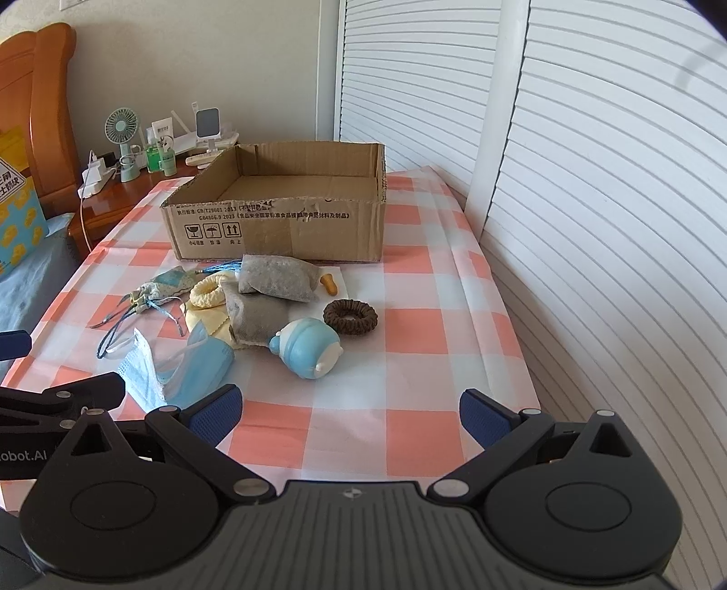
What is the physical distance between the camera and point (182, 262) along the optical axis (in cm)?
37.9

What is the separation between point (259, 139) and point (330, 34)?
436mm

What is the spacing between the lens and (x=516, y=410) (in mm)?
246

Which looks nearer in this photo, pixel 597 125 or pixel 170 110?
pixel 597 125

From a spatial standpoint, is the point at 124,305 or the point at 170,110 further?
the point at 170,110

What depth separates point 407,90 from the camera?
0.612 m

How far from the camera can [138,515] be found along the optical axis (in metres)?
0.042

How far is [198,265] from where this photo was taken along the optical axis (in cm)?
37.7

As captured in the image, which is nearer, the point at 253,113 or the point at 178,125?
the point at 178,125

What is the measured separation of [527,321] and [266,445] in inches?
15.27

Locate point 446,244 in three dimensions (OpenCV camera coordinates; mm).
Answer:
(120, -86, 413)

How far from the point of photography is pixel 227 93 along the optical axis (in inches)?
33.80

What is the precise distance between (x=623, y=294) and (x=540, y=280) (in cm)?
12.9

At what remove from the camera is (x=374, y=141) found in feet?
2.706

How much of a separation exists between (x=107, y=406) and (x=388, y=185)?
1.676 ft

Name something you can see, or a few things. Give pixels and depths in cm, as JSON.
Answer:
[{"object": "checked bench", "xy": [409, 318], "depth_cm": 31.8}, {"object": "white louvred doors", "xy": [614, 227], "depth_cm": 27.1}, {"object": "cardboard box", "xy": [277, 227], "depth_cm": 34.4}]

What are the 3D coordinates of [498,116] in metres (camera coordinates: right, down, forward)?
(0.200, -0.267, 0.376)

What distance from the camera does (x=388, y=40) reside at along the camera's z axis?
0.605m
